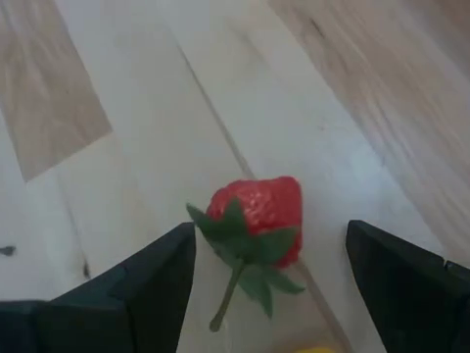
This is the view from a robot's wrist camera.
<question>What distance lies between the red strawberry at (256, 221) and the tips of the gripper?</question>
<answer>1.4 centimeters</answer>
